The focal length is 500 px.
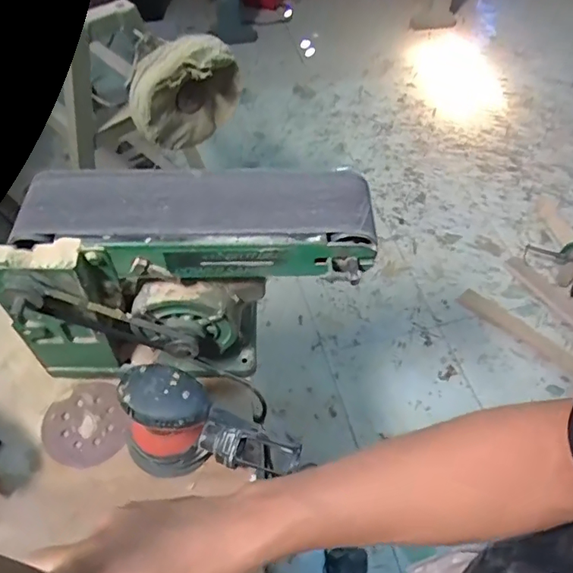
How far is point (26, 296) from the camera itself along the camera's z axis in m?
0.517

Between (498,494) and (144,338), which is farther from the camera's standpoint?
(144,338)

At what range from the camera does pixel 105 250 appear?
53.3 centimetres

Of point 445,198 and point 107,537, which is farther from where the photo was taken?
point 445,198

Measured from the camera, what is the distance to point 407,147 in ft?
6.930

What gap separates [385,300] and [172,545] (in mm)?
1461

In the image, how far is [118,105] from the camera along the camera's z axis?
1.252 metres

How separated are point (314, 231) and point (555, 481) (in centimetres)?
32.1

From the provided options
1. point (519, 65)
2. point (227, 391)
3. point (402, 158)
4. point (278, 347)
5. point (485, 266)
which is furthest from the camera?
point (519, 65)

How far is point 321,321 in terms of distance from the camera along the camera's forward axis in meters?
1.606

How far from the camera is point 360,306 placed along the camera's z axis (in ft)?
5.447

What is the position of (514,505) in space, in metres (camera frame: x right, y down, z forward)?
(0.153, 0.147, 0.334)

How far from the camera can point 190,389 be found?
57.1 centimetres

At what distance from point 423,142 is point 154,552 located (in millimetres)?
2093

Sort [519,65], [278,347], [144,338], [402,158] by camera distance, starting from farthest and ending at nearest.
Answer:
1. [519,65]
2. [402,158]
3. [278,347]
4. [144,338]

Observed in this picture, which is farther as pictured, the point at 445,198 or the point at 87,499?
the point at 445,198

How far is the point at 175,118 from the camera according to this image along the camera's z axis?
1.078m

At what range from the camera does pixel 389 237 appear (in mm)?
1821

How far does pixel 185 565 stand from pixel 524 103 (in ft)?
8.322

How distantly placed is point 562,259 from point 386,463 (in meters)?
1.650

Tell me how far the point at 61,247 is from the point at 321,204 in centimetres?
28.7

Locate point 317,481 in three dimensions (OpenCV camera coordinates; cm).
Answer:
(2.2, 13.5, 34.5)

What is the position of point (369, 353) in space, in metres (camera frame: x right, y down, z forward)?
(0.260, 0.210, 1.563)
